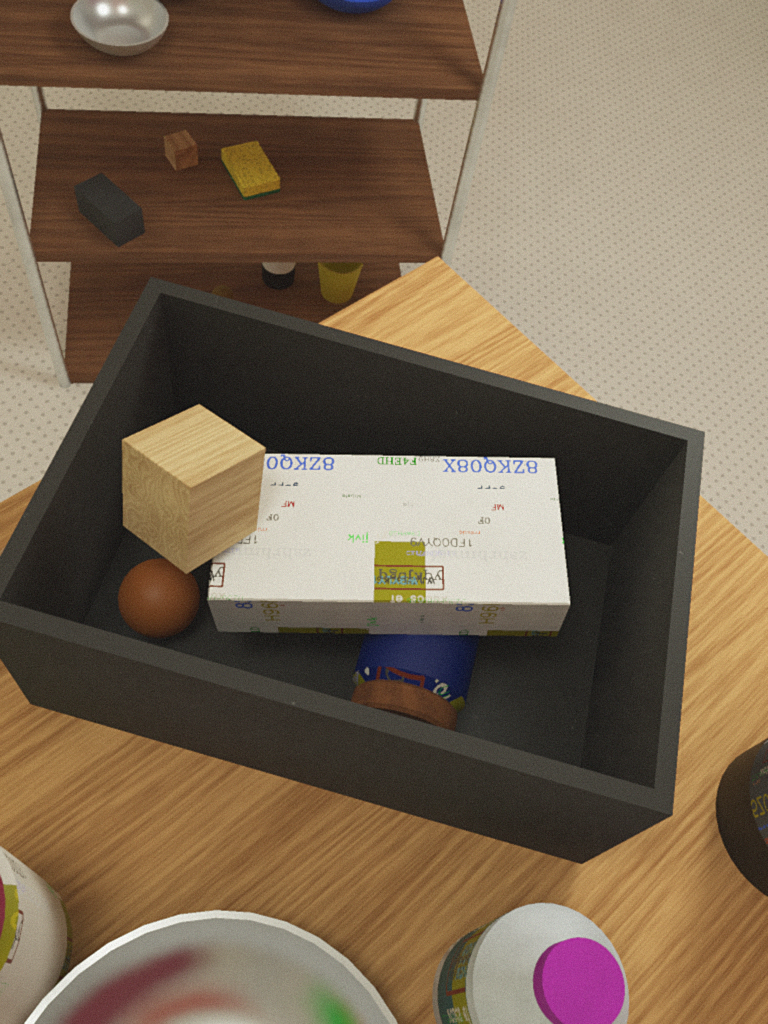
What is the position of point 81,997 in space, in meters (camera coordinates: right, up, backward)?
(-0.131, -0.210, -0.398)

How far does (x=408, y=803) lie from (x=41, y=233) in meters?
1.128

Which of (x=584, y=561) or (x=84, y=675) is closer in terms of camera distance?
(x=84, y=675)

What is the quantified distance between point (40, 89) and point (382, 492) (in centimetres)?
125.4

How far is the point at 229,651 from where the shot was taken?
19.97 inches

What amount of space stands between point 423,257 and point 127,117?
52.9 cm

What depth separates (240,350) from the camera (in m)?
0.501

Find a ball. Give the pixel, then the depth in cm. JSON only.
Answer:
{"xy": [158, 598], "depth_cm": 47.4}

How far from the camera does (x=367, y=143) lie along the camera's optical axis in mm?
1494

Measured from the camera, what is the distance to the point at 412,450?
0.539 m

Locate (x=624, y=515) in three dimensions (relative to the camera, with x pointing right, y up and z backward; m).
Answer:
(0.142, -0.002, -0.541)

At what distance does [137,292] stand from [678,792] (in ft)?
4.596

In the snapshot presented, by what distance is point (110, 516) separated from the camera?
1.637 ft

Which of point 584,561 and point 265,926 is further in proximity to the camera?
point 584,561

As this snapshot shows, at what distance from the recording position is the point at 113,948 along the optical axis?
401mm

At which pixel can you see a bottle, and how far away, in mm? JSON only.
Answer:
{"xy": [532, 972], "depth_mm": 339}

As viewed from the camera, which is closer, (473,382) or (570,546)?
(473,382)

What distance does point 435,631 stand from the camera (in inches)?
18.01

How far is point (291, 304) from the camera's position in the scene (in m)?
1.673
